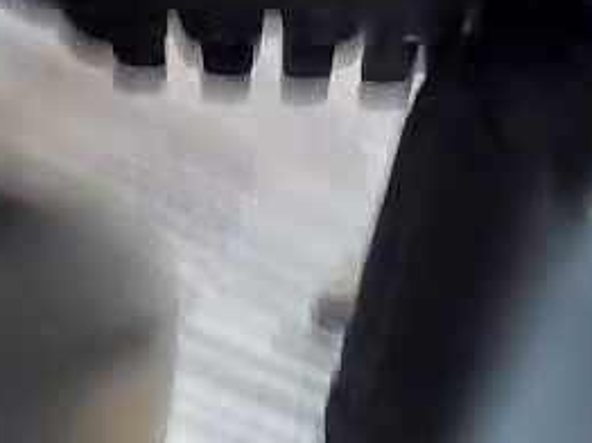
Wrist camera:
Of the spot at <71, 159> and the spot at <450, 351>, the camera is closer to the spot at <450, 351>.
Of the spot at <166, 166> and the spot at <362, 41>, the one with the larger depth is the spot at <166, 166>.
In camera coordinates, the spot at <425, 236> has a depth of 0.054 m.
